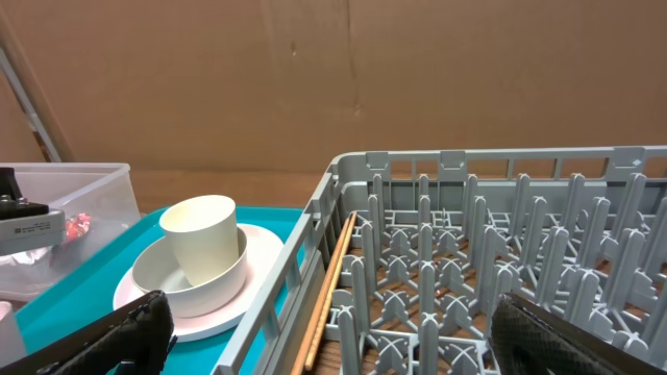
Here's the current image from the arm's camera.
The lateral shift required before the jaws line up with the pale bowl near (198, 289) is 12.4 cm to the left.
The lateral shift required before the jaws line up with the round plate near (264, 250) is 7.9 cm to the left.
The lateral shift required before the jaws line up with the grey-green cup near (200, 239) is 12.8 cm to the left.
